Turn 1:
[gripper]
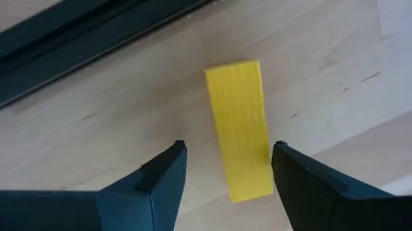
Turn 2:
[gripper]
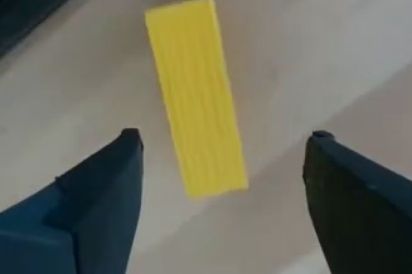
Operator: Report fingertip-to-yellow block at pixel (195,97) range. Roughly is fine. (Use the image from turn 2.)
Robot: 37mm away.
